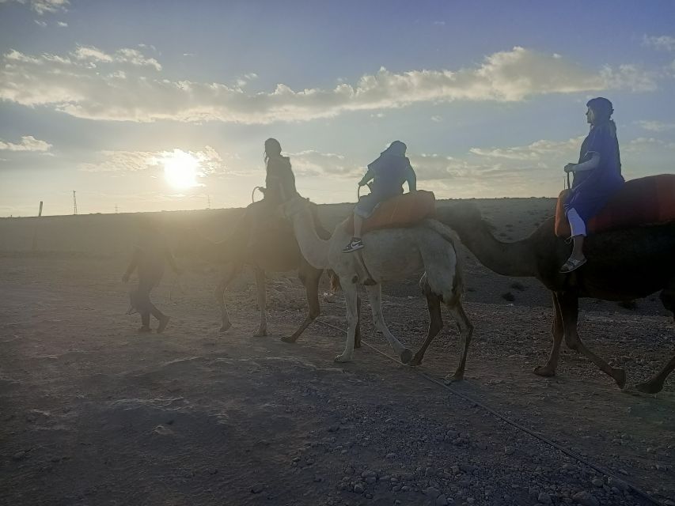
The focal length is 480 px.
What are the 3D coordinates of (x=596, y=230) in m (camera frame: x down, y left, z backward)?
(-0.28, -3.21, -5.99)

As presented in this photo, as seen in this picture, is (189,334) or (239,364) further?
(189,334)

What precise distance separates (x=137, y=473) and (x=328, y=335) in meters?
5.58

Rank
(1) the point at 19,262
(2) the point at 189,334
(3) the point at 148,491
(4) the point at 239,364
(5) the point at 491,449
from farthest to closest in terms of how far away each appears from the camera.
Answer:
(1) the point at 19,262, (2) the point at 189,334, (4) the point at 239,364, (5) the point at 491,449, (3) the point at 148,491

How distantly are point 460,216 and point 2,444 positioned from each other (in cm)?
603

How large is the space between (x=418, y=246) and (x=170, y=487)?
14.2 feet

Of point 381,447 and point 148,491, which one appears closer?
point 148,491

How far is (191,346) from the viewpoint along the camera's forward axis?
786 centimetres

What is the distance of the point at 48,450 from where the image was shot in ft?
13.9

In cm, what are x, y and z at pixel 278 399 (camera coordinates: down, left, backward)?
(163, 65, -537)

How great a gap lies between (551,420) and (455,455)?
1.43m

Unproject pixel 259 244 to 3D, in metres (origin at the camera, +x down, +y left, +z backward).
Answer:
(-0.16, 1.47, -9.12)

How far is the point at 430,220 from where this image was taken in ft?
22.4

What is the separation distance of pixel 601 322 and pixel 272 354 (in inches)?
295

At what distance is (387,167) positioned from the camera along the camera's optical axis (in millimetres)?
7215

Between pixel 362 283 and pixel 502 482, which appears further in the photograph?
pixel 362 283

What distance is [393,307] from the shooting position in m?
12.6

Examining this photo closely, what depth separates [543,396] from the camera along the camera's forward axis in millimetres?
5766

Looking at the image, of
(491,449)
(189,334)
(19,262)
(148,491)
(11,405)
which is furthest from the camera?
(19,262)

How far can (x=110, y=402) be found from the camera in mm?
5176

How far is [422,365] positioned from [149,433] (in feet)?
13.3

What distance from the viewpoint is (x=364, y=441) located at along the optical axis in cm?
442

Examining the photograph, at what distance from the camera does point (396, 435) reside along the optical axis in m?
4.58
